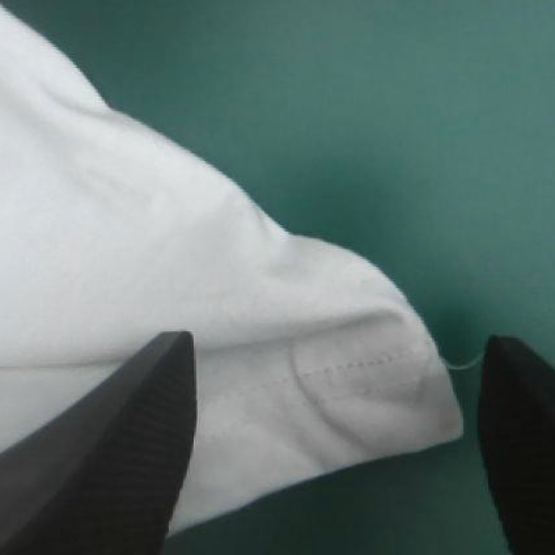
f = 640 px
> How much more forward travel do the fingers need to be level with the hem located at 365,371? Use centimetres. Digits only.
1.4
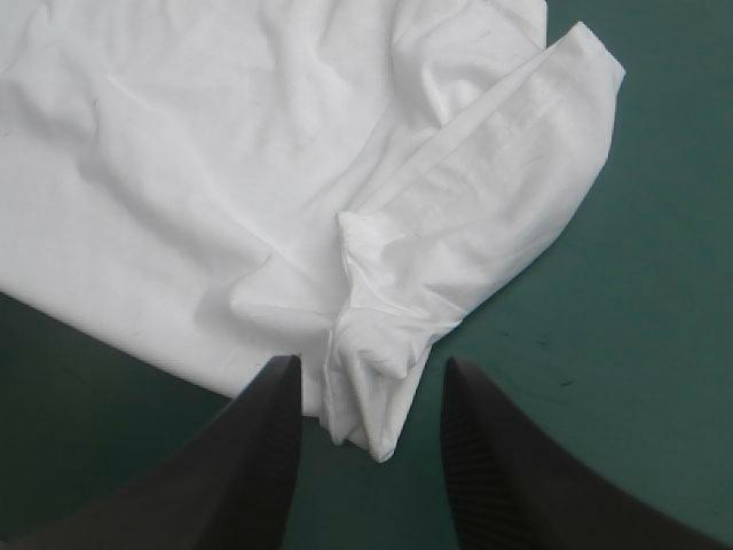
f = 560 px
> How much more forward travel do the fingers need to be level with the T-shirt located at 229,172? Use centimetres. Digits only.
24.6
